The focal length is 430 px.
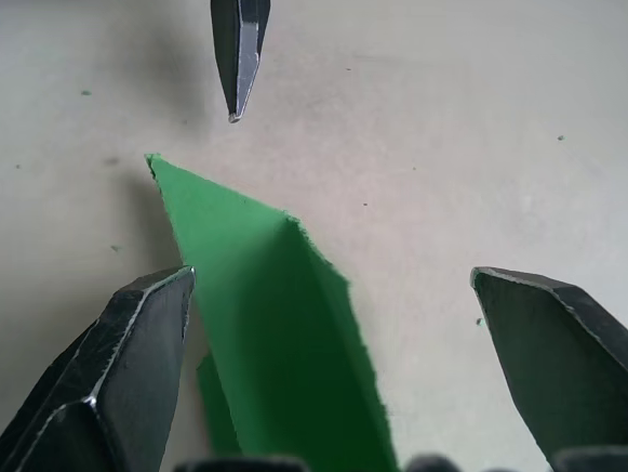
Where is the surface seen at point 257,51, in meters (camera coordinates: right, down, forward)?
(-0.020, -0.066, 0.150)

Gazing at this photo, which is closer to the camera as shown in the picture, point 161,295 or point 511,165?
point 161,295

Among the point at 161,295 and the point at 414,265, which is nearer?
the point at 161,295

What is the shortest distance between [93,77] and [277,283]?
11.8cm

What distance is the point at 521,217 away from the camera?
0.573ft

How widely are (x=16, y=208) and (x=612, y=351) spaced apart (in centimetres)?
16.4

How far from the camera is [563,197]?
0.183 m

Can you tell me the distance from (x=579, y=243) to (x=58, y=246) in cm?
19.4

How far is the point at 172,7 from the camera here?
0.191 meters

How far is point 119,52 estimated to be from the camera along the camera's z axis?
0.177 meters

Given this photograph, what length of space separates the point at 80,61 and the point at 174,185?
0.286 feet

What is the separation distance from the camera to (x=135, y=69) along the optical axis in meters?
0.175

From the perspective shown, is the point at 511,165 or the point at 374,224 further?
the point at 511,165

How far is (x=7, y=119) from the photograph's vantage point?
0.505 feet

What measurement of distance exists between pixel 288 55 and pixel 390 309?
0.414 feet

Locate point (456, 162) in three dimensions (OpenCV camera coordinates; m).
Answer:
(0.062, -0.032, 0.184)

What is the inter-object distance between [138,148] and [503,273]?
0.132 meters

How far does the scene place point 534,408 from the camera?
0.081m

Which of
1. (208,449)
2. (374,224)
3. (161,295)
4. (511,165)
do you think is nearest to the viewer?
(161,295)

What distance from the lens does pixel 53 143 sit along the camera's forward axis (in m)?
0.153

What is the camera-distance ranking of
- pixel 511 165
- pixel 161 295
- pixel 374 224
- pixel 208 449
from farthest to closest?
1. pixel 511 165
2. pixel 374 224
3. pixel 208 449
4. pixel 161 295

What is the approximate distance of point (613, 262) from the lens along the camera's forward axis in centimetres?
16.9

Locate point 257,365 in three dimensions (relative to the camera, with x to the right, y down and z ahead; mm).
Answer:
(-16, 37, 121)
